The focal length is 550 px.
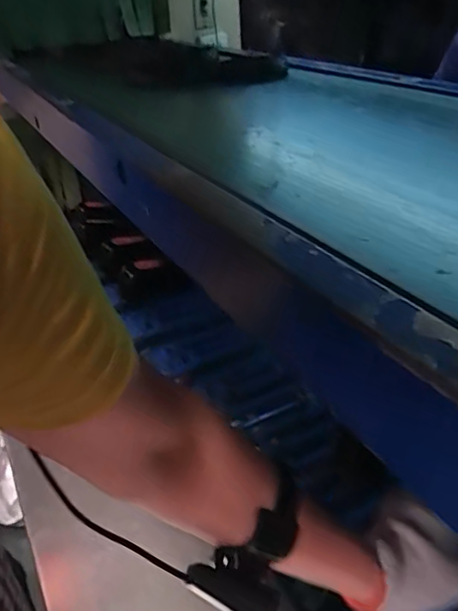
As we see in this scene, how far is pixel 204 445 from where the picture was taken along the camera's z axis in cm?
39.5

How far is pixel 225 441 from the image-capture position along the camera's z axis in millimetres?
406

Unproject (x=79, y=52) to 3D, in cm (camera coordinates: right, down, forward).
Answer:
(-36.9, -62.2, 132.5)

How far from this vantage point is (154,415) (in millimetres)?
364

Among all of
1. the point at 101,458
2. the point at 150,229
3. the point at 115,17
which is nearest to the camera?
the point at 101,458

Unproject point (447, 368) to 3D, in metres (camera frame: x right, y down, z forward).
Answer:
(0.100, 0.028, 0.253)

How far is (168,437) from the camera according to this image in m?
0.377

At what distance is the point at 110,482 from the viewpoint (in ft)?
1.214

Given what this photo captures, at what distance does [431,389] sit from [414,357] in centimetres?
1.7

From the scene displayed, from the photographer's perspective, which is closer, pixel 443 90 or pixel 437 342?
pixel 437 342

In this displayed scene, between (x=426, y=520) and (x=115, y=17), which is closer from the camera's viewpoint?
(x=426, y=520)

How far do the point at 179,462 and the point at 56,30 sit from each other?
1.311 m

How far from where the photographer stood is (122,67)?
4.118 feet

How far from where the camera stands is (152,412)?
0.363 m

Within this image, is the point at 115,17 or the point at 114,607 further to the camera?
the point at 115,17

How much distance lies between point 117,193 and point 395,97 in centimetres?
39.6

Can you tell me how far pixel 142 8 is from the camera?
1.369 metres

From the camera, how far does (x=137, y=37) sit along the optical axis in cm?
138.7

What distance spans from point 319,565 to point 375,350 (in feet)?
0.865

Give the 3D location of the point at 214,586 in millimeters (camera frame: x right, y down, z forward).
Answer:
(-11, 211, 424)

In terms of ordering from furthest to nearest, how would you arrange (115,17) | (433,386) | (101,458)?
1. (115,17)
2. (101,458)
3. (433,386)

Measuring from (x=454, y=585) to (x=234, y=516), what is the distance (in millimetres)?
199

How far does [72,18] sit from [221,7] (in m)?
0.388
